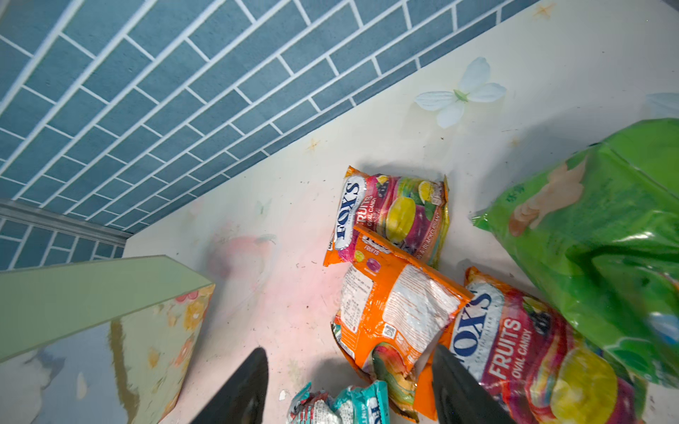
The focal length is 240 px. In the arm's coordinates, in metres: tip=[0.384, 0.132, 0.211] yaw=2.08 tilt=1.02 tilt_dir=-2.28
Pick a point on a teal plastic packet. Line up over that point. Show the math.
Teal plastic packet: pixel (359, 405)
Going straight down, the gripper lands at: (434, 352)
Error right in the picture: about -0.060 m
Error up in the picture: about -0.039 m
Picture right, in the arm's axes = (cos(yaw), sin(yaw)) = (cos(2.08), sin(2.08)) = (-0.487, 0.873)
Picture up, in the arm's axes = (-sin(yaw), cos(yaw)) = (-0.873, -0.487)
Move = error right * picture right + error up * picture up = -0.060 * (-0.487, 0.873) + (-0.039) * (-0.873, -0.487) = (0.063, -0.033) m
Target = tip + move = (0.384, 0.132) + (0.063, -0.033) = (0.447, 0.099) m
Length of the move = sqrt(0.063^2 + (-0.033)^2) = 0.071 m
Lined up before moving (within 0.02 m)? 0.071 >= 0.02, so no
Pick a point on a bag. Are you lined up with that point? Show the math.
Bag: pixel (399, 206)
Going straight down, the gripper lands at: (434, 352)
Error right in the picture: about -0.007 m
Error up in the picture: about 0.141 m
Picture right, in the arm's axes = (cos(yaw), sin(yaw)) = (cos(2.08), sin(2.08)) = (-0.487, 0.873)
Picture up, in the arm's axes = (-sin(yaw), cos(yaw)) = (-0.873, -0.487)
Move = error right * picture right + error up * picture up = -0.007 * (-0.487, 0.873) + 0.141 * (-0.873, -0.487) = (-0.120, -0.075) m
Target = tip + move = (0.384, 0.132) + (-0.120, -0.075) = (0.264, 0.057) m
Length of the move = sqrt((-0.120)^2 + (-0.075)^2) = 0.142 m
Lined up (within 0.02 m)? 0.142 >= 0.02, so no
